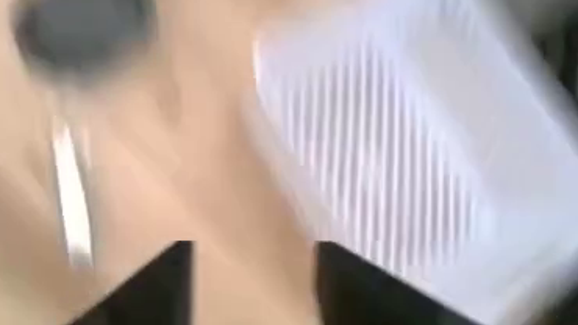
(1) Does the spot at pixel (510,71) appear deeper in the image than the spot at pixel (186,172)? True or false?
Solution: true
(2) Does the spot at pixel (535,208) appear deeper in the image than the spot at pixel (217,249)? True or false?
Solution: true
(3) How far away from the viewer does the spot at pixel (228,292) sit in inches? Round it.
Solution: 12 inches
(4) How far from the spot at pixel (510,71) is the spot at pixel (227,63) in inches? Round it.
Solution: 8 inches
(5) What is the Euclidean distance between the spot at pixel (228,292) and the spot at pixel (19,21) in inches? Round it.
Solution: 9 inches
(6) Estimate the true distance between the spot at pixel (186,172) and the spot at pixel (217,249). In inches, please. Round it.
Solution: 2 inches
(7) How far from the camera would you say the spot at pixel (19,21) is in inches? Round it.
Solution: 12 inches
